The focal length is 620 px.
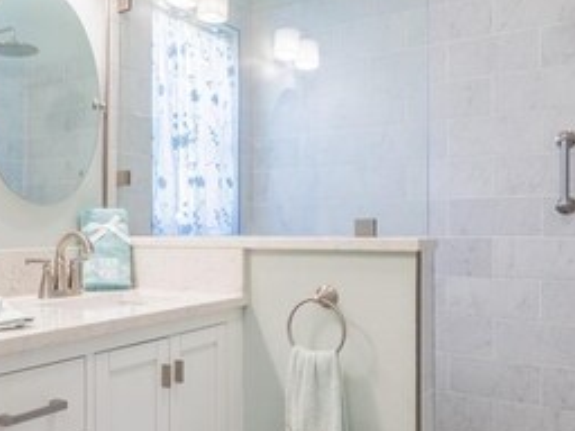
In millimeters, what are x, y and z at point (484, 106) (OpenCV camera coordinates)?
(752, -437, 2778)

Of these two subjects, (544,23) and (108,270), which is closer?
(108,270)

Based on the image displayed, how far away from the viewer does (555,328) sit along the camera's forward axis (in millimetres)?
2646

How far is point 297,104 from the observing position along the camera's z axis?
2.06 meters

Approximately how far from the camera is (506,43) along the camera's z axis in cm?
276

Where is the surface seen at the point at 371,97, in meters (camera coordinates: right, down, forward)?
(0.22, -0.34, 1.94)

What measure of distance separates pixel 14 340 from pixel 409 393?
3.37ft

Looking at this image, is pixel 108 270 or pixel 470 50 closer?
pixel 108 270

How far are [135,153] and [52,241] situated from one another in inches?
18.9

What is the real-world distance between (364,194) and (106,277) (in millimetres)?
842

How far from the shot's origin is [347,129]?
1.96 m

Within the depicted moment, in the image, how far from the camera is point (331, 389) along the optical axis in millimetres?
1646

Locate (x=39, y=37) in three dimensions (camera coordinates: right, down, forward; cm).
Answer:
(-80, -58, 189)

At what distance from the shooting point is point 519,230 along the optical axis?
8.88 feet

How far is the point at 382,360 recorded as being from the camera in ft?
5.55

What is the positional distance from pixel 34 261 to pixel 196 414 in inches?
27.2

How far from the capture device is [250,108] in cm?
214

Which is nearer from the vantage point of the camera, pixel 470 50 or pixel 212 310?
pixel 212 310

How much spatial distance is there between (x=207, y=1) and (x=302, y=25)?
396mm

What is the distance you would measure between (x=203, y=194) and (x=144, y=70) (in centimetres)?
52

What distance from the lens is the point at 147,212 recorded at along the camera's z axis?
2.15m
